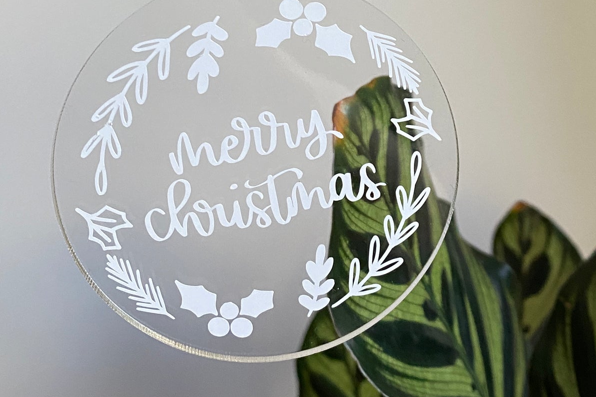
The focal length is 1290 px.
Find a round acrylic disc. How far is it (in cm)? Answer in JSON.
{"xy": [252, 161], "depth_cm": 24.2}
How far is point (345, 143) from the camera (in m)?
0.244
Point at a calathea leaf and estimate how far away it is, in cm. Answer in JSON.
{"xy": [443, 308], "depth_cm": 30.7}
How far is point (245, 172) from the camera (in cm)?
24.2
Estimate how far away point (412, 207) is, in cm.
24.8
